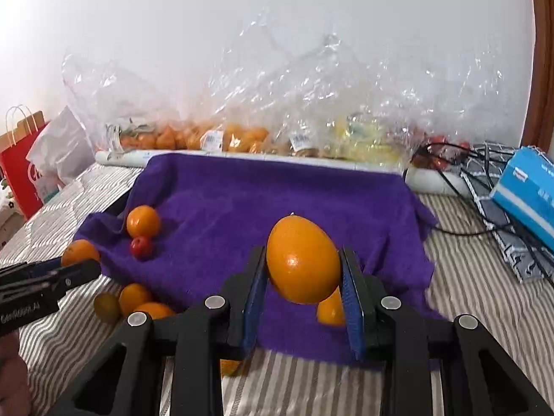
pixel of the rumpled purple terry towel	(x=255, y=203)
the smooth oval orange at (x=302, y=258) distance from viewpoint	4 inches
